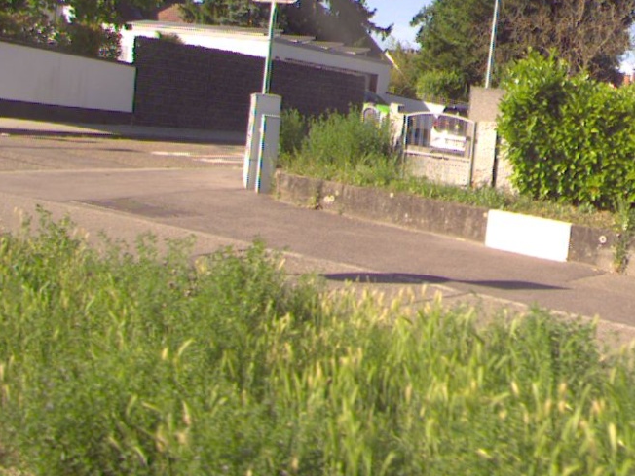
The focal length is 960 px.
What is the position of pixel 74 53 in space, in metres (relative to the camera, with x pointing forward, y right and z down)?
(21.96, -4.95, -3.81)

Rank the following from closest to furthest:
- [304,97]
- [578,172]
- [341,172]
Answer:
1. [578,172]
2. [341,172]
3. [304,97]

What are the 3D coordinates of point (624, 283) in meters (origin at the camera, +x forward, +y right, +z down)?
(8.22, 2.68, 0.42)

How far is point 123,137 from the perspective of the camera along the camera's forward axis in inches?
842

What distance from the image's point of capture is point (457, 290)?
7.51 m

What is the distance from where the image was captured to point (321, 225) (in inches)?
408

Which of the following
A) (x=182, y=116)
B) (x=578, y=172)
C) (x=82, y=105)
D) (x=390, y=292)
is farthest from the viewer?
(x=182, y=116)

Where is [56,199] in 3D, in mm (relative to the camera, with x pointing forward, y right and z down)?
(10872, -2579, -416)

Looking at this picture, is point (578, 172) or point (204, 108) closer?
point (578, 172)

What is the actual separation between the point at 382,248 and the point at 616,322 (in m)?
2.98

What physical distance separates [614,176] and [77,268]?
5.52 meters

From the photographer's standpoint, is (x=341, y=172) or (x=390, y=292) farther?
(x=341, y=172)

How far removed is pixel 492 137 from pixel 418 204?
121 centimetres

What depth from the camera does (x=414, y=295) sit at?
709cm

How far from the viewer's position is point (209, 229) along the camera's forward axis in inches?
376

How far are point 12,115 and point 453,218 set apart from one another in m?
13.5

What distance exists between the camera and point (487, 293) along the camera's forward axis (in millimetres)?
7389

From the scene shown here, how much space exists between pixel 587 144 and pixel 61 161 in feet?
27.3

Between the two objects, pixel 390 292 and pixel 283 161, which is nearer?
pixel 390 292

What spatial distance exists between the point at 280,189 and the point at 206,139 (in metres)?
12.0

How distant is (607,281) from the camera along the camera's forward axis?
839 cm

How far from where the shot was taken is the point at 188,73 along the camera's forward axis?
2373cm

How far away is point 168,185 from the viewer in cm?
1279
